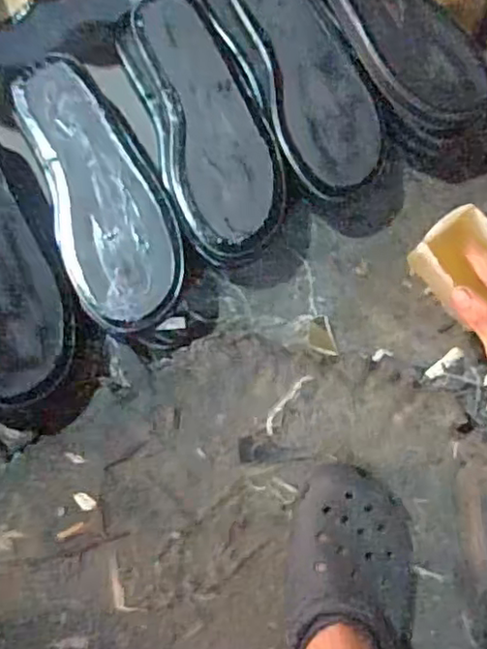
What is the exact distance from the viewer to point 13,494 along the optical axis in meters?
0.538

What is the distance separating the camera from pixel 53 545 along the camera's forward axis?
53.8 cm

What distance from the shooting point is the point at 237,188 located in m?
0.562

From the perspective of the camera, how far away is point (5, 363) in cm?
52.1

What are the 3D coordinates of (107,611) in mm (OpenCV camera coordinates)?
(-112, 241, 539)

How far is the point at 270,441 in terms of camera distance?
559 millimetres

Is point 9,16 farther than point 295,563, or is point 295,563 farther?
point 9,16

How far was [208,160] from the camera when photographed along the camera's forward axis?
566 mm

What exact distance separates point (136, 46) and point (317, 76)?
16.4 centimetres

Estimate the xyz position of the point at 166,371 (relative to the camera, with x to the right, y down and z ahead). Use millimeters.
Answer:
(-66, 42, 562)

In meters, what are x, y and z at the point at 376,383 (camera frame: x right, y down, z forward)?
(0.120, 0.053, 0.562)

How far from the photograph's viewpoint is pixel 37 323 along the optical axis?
1.761 ft

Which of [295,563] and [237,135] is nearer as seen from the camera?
[295,563]

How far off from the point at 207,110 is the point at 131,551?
38.8cm

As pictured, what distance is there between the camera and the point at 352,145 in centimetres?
56.2

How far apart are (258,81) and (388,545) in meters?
0.421

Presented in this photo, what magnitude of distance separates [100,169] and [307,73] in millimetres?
201

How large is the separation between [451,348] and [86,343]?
0.330m

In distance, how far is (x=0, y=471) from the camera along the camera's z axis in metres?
0.539

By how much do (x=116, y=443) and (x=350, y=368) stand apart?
21.1 cm
